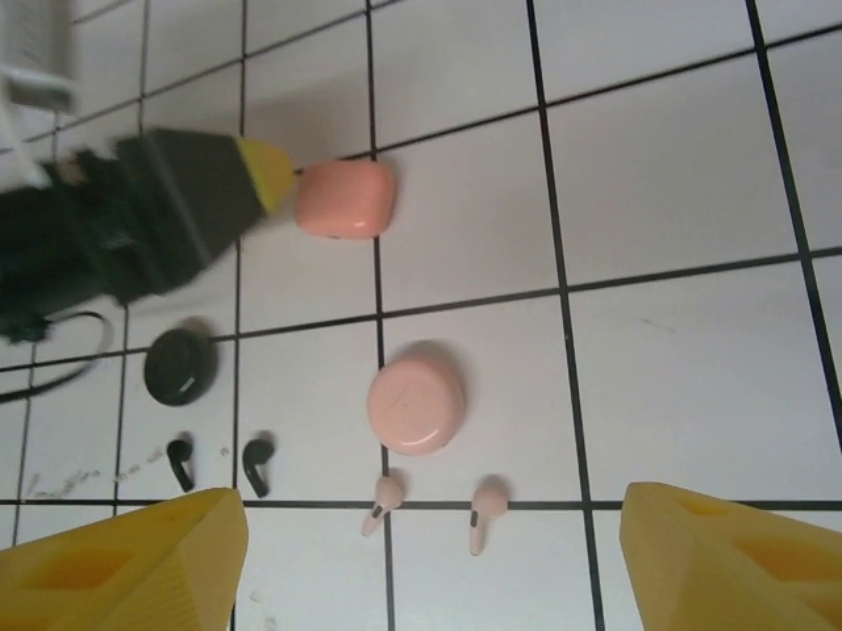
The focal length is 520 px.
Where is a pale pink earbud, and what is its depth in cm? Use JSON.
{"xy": [387, 492], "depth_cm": 26.3}
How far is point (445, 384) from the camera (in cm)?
24.9
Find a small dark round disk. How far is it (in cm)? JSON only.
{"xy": [179, 368], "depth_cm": 31.6}
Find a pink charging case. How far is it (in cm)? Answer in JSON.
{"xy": [416, 401], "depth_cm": 25.0}
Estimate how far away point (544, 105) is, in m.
0.27
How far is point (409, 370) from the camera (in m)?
0.26
